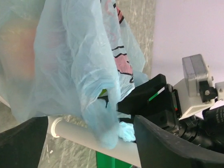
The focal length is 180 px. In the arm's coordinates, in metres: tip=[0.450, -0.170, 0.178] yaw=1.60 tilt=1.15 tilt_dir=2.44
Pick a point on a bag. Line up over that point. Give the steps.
Bag: pixel (60, 59)
Going straight down, the gripper lands at: (2, 101)
Gap right in the image ≈ -0.007 m (measured in the arm's xy plane; from this camera angle, the point appears right of the landing spot)
Gap up in the image ≈ 0.048 m
Image right, in the arm's axes = (cos(yaw), sin(yaw)) = (cos(1.60), sin(1.60)) = (-0.029, 1.000)
Image up, in the arm's axes = (-sin(yaw), cos(yaw)) = (-1.000, -0.029)
Move = gap right · image right + gap up · image up = -0.007 · (-0.029, 1.000) + 0.048 · (-1.000, -0.029) = (-0.048, -0.008) m
Target = tip + move = (0.450, -0.170) + (-0.048, -0.008) = (0.402, -0.178) m
Length of the move = √((-0.048)² + (-0.008)²) = 0.049 m
Lined up before the move (within 0.02 m)? 0.049 ≥ 0.02, so no
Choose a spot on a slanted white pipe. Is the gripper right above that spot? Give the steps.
Slanted white pipe: pixel (88, 138)
Going straight down, the gripper lands at: (2, 101)
Gap right in the image ≈ 0.068 m
Gap up in the image ≈ -0.052 m
Image right, in the arm's axes = (cos(yaw), sin(yaw)) = (cos(1.60), sin(1.60)) = (-0.029, 1.000)
Image up, in the arm's axes = (-sin(yaw), cos(yaw)) = (-1.000, -0.029)
Move = gap right · image right + gap up · image up = 0.068 · (-0.029, 1.000) + (-0.052) · (-1.000, -0.029) = (0.050, 0.070) m
Target = tip + move = (0.450, -0.170) + (0.050, 0.070) = (0.500, -0.100) m
Length of the move = √(0.050² + 0.070²) = 0.086 m
Lined up (within 0.02 m)? 0.086 ≥ 0.02, so no
